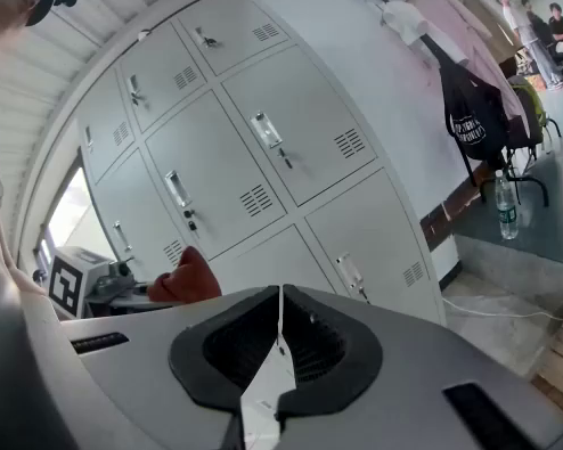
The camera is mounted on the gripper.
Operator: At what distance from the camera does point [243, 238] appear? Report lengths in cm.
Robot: 44 cm
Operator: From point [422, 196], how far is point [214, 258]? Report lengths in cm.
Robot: 108 cm
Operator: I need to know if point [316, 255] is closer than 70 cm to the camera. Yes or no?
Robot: yes
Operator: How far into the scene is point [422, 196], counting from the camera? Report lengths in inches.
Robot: 32 in
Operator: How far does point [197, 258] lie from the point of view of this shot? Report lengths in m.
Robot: 0.18 m
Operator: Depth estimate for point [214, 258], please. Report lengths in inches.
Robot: 18 in
